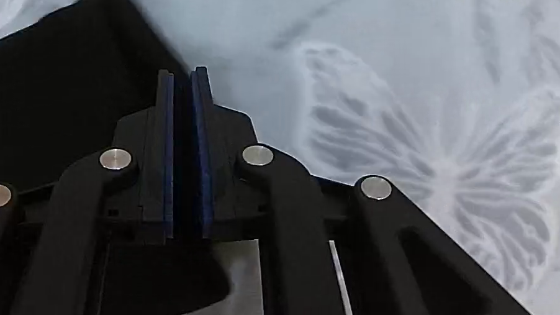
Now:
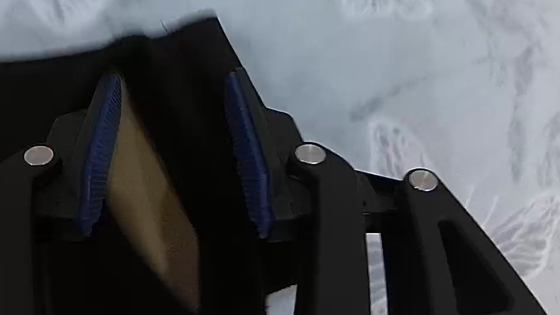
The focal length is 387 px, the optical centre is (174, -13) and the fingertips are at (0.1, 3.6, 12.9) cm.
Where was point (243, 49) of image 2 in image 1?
[152, 4]
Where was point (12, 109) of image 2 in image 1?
out of view
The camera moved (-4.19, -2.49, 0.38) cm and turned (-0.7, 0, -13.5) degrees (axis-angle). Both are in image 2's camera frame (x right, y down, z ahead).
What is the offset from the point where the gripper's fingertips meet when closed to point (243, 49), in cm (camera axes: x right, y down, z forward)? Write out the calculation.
Same point in image 1: (152, 4)
Lens distortion: small
With the camera's turn undone = (152, 4) rotated by (0.7, 0, 13.5) degrees = (149, -6)
Shift in x = 149 - 243 = -94 px
Pixels from centre = 149 - 174 = -25 px
Depth = (focal length * move right - pixels from centre * move ahead) / shift = (387 * (-4.19) - (-25) * 0.38) / (-94) = (-1621.53 - (-9.5)) / (-94) = -1612.03 / (-94) = 17.1 cm
Right of the camera = (x - centre x) * depth / focal length = (243 - 174) * 17.1 / 387 = 3.0 cm
Down from the camera = (y - centre y) * depth / focal length = (49 - (-13)) * 17.1 / 387 = 2.7 cm
From the fingertips = (right, down, depth) - fingertips = (3.0, 2.7, 17.1) - (0.1, 3.6, 12.9) = (2.9, -0.9, 4.2) cm
Would the fingertips close on that exact spot? no
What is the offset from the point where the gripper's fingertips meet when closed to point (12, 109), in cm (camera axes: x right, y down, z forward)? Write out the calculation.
Same point in image 1: out of view, so can't triangulate
Depth by eye: about 14.6 cm
Right of the camera: about -6.8 cm
Down from the camera: about 5.1 cm
From the fingertips = (right, down, depth) - fingertips = (-6.8, 5.1, 14.6) - (0.1, 3.6, 12.9) = (-6.9, 1.5, 1.7) cm
Would the fingertips close on that exact spot? no
